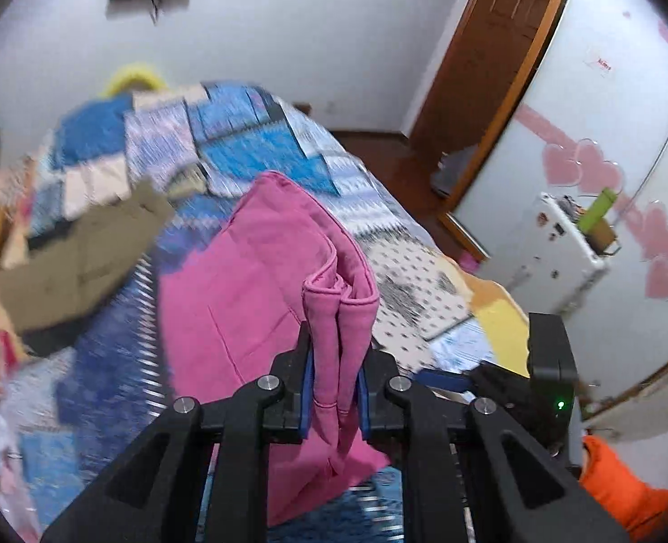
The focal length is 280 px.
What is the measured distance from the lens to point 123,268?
0.928ft

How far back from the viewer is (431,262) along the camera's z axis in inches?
17.35

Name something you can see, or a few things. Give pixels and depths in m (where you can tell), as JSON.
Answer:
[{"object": "pink pants", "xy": [253, 286]}, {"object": "brown garment", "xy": [86, 268]}, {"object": "white appliance", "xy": [555, 250], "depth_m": 0.714}]

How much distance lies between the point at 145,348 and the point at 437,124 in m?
2.35

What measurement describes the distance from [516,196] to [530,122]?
14.97 inches

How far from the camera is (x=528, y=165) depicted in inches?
39.23

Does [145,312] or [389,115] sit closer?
[145,312]

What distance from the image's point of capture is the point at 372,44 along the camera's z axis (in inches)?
54.18

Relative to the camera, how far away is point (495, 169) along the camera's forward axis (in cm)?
114.9

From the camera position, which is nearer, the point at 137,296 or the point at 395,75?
the point at 137,296

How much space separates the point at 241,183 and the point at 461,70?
2.13 m

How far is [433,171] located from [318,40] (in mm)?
1323

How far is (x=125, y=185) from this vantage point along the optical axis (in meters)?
0.44

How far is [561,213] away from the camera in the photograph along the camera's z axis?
68.7 cm

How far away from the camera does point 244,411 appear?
66 millimetres

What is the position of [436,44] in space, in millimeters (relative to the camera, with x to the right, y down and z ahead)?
(828, -1815, 1560)

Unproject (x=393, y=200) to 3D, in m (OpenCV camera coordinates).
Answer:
(0.137, -0.165, 0.618)

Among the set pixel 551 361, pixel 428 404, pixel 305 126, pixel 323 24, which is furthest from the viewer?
pixel 323 24
